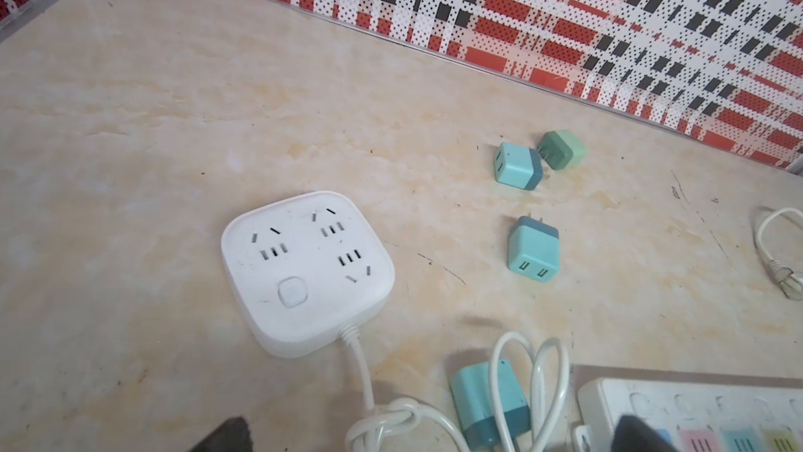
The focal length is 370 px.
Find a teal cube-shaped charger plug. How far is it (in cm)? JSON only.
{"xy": [535, 237], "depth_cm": 33.6}
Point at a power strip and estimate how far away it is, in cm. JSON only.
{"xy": [792, 448], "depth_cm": 28.5}
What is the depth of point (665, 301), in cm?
38.1
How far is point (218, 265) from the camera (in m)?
0.26
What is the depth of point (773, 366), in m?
0.38
